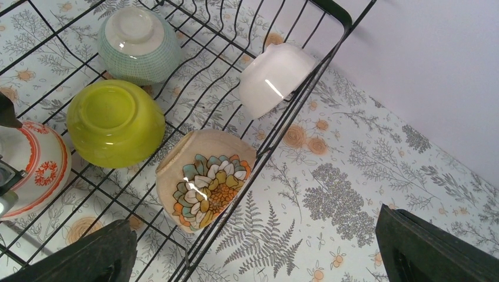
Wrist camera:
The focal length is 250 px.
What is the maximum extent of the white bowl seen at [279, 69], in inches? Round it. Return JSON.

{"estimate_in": 4}

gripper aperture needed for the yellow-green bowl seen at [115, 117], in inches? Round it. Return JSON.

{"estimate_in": 4}

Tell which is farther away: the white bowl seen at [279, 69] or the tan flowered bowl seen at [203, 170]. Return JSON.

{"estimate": "white bowl"}

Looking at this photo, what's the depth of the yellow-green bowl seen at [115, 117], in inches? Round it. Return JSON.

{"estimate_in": 11}

